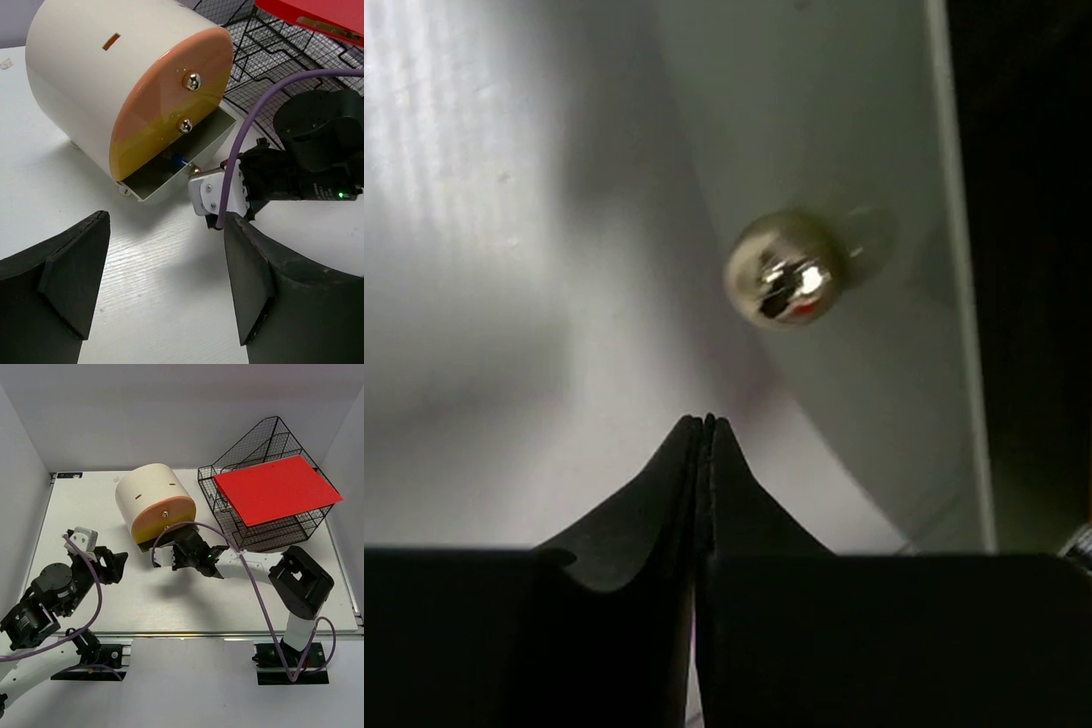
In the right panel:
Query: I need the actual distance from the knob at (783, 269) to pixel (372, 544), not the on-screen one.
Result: Straight line: 12.2 cm.
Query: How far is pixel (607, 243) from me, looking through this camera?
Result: 17.6 cm from the camera.
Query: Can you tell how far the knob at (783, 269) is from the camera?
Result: Depth: 13.0 cm.
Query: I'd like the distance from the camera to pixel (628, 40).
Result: Roughly 16.0 cm.
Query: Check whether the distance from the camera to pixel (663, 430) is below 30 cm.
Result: Yes.
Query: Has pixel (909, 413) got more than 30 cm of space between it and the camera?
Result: No.
